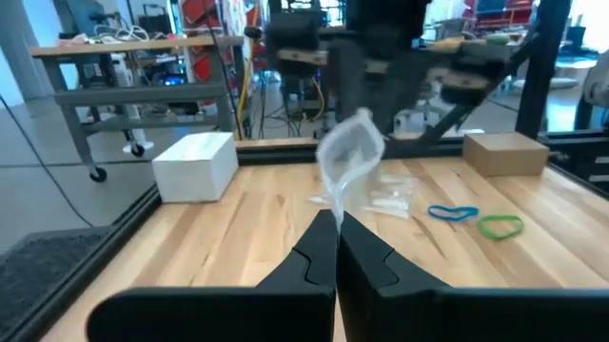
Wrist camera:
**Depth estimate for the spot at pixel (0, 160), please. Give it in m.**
Roughly 3.084 metres.

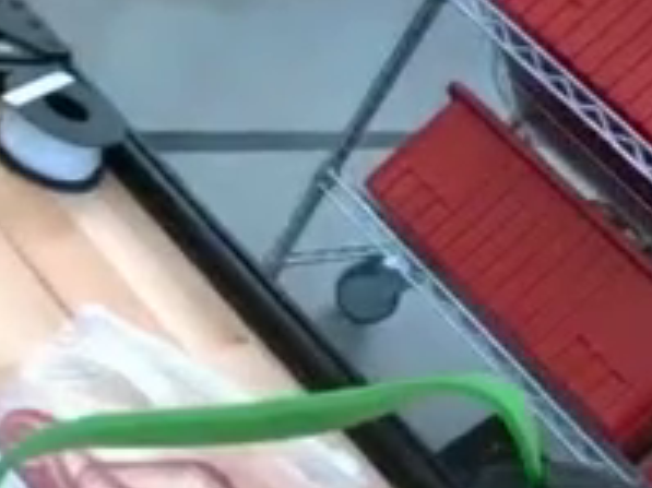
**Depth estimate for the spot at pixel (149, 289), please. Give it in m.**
Roughly 0.568 metres.

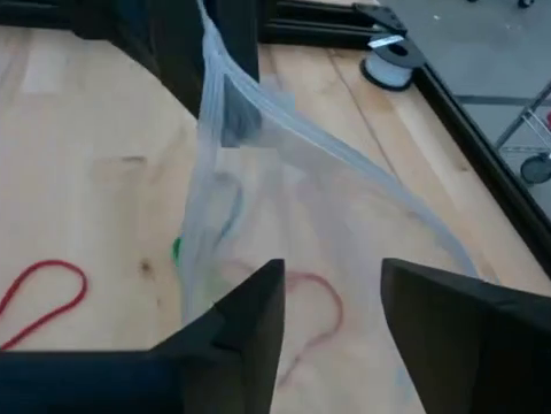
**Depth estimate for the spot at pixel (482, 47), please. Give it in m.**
Roughly 2.336 metres.

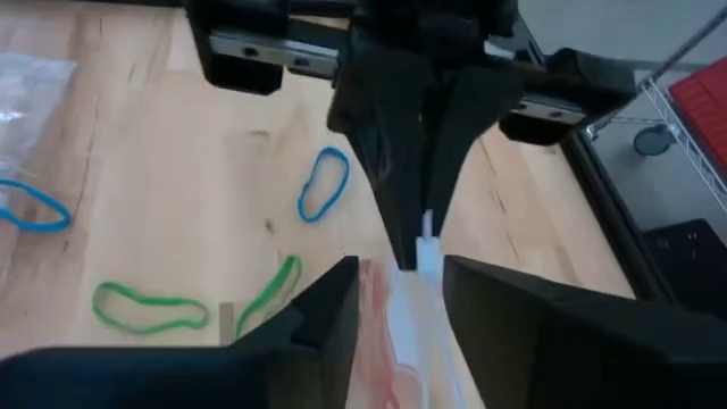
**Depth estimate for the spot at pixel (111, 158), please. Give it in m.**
Roughly 0.297 metres.

